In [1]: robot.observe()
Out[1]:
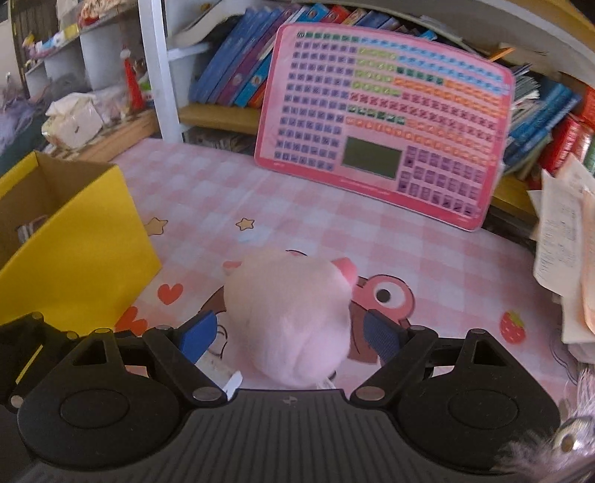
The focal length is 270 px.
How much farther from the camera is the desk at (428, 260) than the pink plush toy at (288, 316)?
121 millimetres
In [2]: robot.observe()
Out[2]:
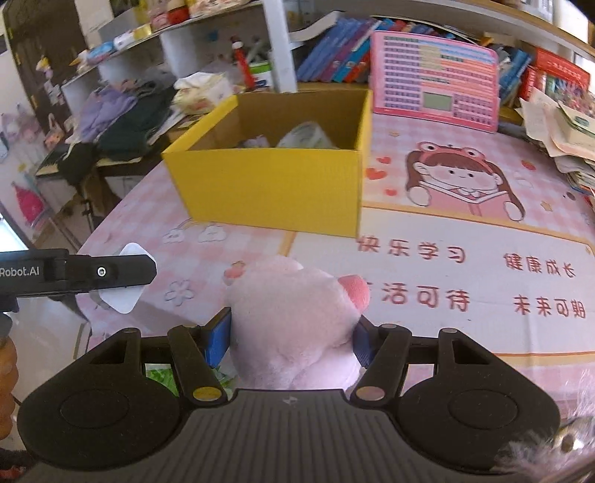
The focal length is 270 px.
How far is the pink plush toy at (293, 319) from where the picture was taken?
106 millimetres
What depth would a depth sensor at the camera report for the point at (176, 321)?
285 millimetres
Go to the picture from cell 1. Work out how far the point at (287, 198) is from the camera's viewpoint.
330 millimetres
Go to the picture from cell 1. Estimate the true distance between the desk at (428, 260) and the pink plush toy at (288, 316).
190 millimetres
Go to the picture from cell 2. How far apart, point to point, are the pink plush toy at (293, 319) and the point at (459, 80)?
671 millimetres
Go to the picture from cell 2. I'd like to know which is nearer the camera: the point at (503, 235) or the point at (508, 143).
the point at (503, 235)
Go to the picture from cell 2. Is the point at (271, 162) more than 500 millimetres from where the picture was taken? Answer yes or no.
no
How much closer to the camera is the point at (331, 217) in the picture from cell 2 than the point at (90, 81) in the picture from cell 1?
227 millimetres
